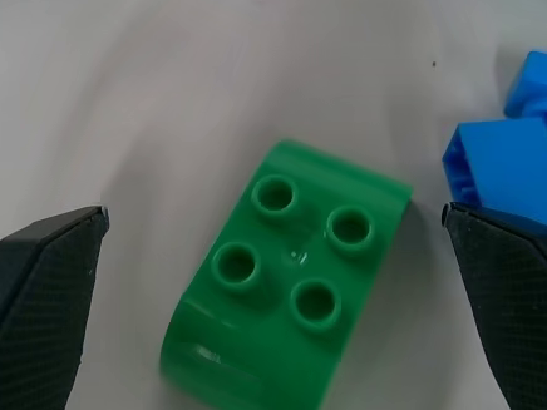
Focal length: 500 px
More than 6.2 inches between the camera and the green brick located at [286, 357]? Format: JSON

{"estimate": false}

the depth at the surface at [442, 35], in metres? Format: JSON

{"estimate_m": 0.137}

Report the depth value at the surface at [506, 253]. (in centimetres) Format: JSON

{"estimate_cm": 8.0}

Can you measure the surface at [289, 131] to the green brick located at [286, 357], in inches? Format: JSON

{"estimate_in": 2.3}

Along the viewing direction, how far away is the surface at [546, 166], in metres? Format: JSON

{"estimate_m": 0.103}

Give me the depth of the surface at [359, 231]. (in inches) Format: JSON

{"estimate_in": 3.9}

